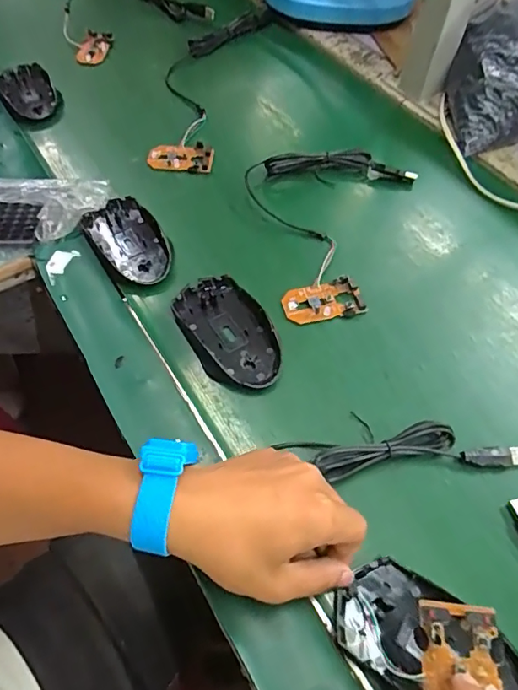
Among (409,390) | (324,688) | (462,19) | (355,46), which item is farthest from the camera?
(355,46)

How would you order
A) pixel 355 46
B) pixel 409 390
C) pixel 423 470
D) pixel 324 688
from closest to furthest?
1. pixel 324 688
2. pixel 423 470
3. pixel 409 390
4. pixel 355 46

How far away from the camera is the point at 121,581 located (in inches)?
17.91

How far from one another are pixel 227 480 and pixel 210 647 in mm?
669

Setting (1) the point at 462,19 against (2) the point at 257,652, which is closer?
(2) the point at 257,652

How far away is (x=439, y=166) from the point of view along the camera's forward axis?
0.551 m

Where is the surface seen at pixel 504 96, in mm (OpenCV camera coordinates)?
(257, -262, 538)

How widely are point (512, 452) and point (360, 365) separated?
0.410 feet

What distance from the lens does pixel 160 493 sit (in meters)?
0.268

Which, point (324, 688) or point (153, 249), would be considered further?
point (153, 249)

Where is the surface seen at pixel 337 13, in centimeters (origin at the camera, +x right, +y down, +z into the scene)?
(10.9, -46.7, 70.8)

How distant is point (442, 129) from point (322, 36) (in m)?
0.247

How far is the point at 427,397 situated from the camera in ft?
1.337

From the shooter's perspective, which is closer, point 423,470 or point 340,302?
point 423,470

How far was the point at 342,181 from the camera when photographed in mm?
521

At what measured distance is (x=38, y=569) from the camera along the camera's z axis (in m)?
0.489

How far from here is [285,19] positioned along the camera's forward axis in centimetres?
72.4

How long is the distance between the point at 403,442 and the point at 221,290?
19.4 centimetres

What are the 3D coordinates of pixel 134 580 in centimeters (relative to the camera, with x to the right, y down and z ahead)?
(-11.5, 21.8, 45.5)

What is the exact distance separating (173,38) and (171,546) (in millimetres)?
688

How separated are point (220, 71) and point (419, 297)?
435 millimetres

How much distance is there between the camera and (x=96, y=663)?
417mm

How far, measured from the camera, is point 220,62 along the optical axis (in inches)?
26.34
